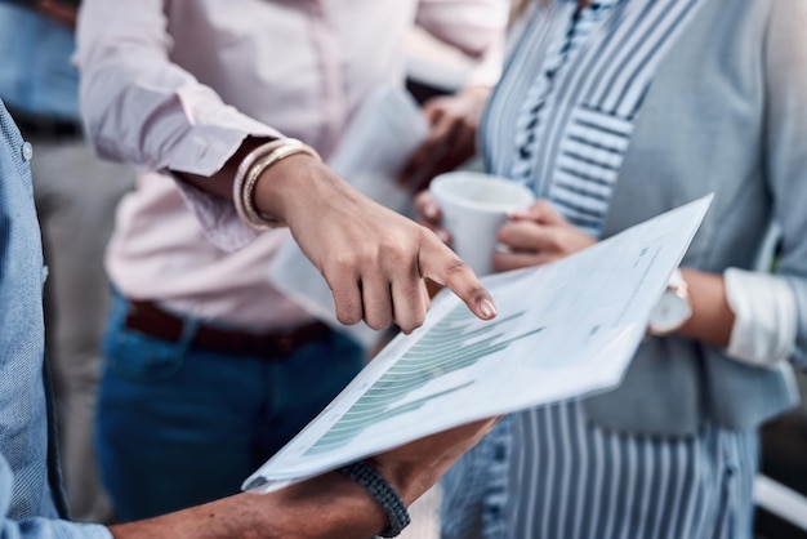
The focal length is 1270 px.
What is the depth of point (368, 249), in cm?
82.0
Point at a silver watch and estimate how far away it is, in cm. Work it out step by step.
Pixel: (672, 307)
Endpoints: (660, 334), (682, 275)
Span in pixels = √((682 - 660)² + (334 - 275)²) = 63 px
Physical span ≈ 4.9 cm
Distance from the camera = focal length × physical span / span in pixels = 1270 × 4.9 / 63 = 98.8 cm
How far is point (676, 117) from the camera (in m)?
0.984
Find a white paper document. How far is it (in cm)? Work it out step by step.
Pixel: (503, 351)
Endpoints: (244, 486), (708, 204)
Span in pixels = √((708 - 244)² + (486 - 204)²) = 543 px
Physical span ≈ 32.7 cm
Distance from the camera = focal length × physical span / span in pixels = 1270 × 32.7 / 543 = 76.5 cm
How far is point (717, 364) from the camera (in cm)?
104.4
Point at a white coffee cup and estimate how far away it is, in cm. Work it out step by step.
Pixel: (477, 212)
Endpoints: (476, 172), (477, 274)
Span in pixels = √((477 - 476)² + (274 - 172)²) = 102 px
Physical span ≈ 8.2 cm
Distance from the camera = focal length × physical span / span in pixels = 1270 × 8.2 / 102 = 102.1 cm
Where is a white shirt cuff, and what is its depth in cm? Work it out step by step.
Pixel: (761, 317)
Endpoints: (749, 271), (771, 366)
Span in pixels = √((771 - 749)² + (366 - 271)²) = 98 px
Physical span ≈ 7.7 cm
Distance from the camera = focal length × physical span / span in pixels = 1270 × 7.7 / 98 = 99.8 cm
